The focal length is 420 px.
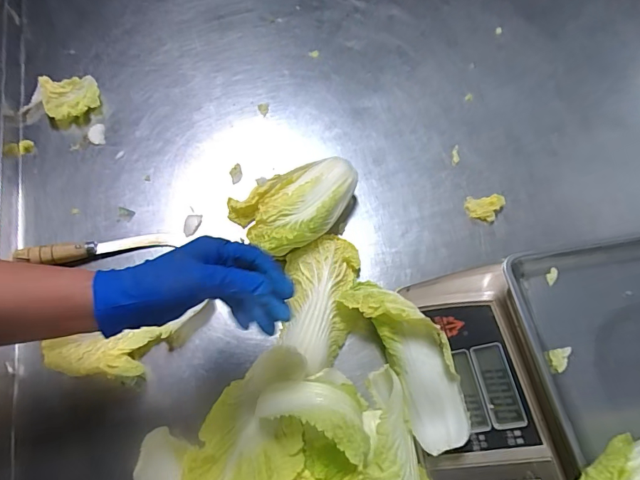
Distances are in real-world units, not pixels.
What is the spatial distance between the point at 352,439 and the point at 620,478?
7.65 inches

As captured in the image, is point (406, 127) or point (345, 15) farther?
point (345, 15)

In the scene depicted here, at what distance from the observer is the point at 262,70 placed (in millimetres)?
664

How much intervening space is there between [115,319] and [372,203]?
0.36m

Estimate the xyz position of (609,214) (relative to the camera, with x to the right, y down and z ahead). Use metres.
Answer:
(0.355, -0.031, 0.560)

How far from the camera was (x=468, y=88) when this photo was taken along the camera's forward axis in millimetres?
649

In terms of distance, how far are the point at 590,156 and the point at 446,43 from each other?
0.27 meters

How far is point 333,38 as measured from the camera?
681mm

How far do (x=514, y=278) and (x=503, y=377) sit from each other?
0.09 m

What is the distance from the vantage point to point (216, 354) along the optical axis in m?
0.48

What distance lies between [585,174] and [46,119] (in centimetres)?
76.1

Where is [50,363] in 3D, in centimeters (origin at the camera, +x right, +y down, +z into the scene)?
(-27.6, 12.7, 41.2)

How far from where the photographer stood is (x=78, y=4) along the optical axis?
70.3 cm

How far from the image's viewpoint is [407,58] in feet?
2.18

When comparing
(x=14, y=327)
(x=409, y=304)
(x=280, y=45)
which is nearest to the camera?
(x=14, y=327)

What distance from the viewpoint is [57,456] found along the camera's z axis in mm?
445

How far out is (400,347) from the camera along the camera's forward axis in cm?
45.1

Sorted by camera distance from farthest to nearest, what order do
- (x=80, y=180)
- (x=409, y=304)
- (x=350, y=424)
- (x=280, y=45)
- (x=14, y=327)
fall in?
(x=280, y=45), (x=80, y=180), (x=409, y=304), (x=350, y=424), (x=14, y=327)

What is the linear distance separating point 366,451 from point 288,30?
0.62 m

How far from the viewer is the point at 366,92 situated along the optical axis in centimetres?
63.7

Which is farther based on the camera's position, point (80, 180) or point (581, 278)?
point (80, 180)

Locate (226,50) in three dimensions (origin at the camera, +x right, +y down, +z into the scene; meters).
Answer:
(-0.152, -0.306, 0.677)

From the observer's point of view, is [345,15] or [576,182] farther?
[345,15]
